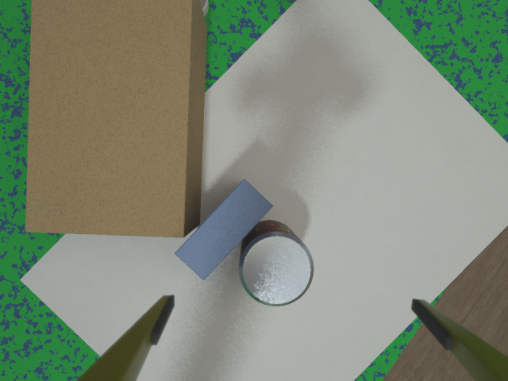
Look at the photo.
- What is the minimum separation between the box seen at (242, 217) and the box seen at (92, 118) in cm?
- approximately 0.4cm
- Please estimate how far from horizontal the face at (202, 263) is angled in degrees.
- approximately 0°
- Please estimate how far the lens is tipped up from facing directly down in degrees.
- approximately 1°
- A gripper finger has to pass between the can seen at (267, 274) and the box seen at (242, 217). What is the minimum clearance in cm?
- approximately 0.9cm
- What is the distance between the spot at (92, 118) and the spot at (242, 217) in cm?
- approximately 17.4cm
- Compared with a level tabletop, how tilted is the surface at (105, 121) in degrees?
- approximately 0°
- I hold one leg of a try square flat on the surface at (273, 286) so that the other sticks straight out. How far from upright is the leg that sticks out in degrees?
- approximately 0°
